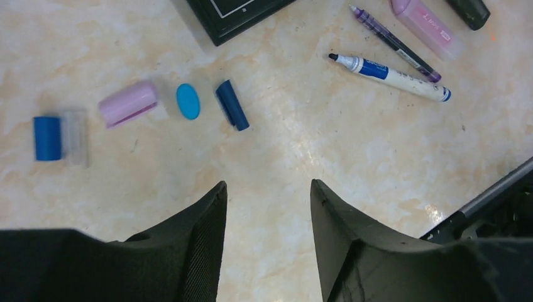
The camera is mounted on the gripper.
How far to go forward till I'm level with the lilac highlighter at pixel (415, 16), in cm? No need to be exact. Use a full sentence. Moving straight along its axis, the tool tip reaches the level of the lilac highlighter at pixel (415, 16) after 18 centimetres.
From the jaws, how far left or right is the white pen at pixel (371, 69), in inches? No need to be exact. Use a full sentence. Taken left-right from the claw, the white pen at pixel (371, 69) is located 4 inches right.
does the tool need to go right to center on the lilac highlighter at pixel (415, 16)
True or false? true
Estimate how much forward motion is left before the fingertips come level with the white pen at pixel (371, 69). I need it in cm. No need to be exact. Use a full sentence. Ignoring sideways offset, the white pen at pixel (371, 69) is ahead of the fingertips along the gripper's pointing direction by 13 centimetres.
